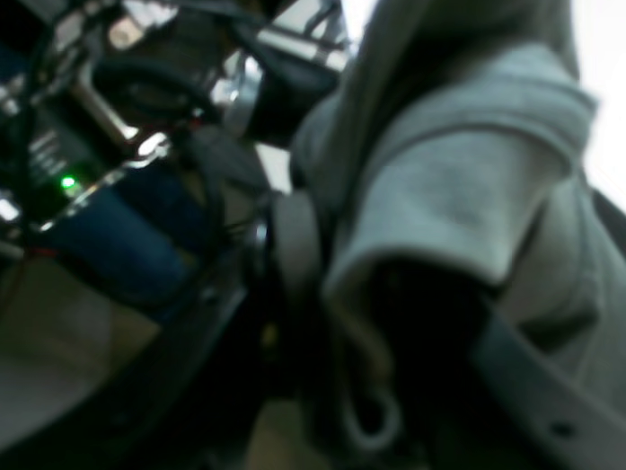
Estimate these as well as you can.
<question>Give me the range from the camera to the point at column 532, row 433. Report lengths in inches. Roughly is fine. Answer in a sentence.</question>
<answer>Along the camera's viewing axis, the point at column 532, row 433 is 2 inches out.</answer>
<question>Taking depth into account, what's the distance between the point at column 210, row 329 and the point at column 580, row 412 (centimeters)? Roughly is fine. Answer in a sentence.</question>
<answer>Measured point to point, the point at column 210, row 329 and the point at column 580, row 412 are 5 centimeters apart.</answer>
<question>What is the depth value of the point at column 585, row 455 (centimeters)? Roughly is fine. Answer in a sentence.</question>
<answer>The camera sees the point at column 585, row 455 at a depth of 5 centimeters.</answer>
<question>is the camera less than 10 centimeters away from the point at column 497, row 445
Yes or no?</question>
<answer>yes</answer>
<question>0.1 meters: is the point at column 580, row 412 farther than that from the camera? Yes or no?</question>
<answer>no</answer>
